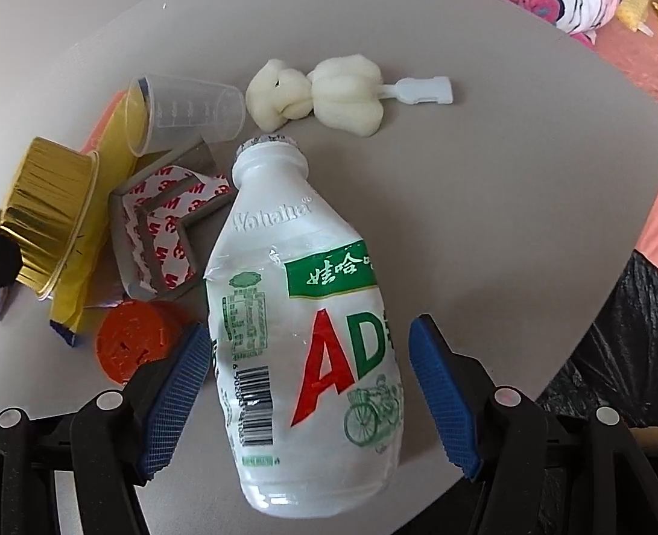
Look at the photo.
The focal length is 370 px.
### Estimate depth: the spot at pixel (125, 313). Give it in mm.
I'd say 130 millimetres.

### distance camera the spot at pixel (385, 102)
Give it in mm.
The camera is 192 millimetres from the spot at pixel (385, 102).

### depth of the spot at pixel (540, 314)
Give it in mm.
Close to 144 millimetres.

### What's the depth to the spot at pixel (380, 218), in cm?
I'd estimate 16.8 centimetres.

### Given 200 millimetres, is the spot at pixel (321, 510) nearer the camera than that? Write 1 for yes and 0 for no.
1

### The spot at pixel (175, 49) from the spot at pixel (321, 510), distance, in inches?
Roughly 12.3 inches.

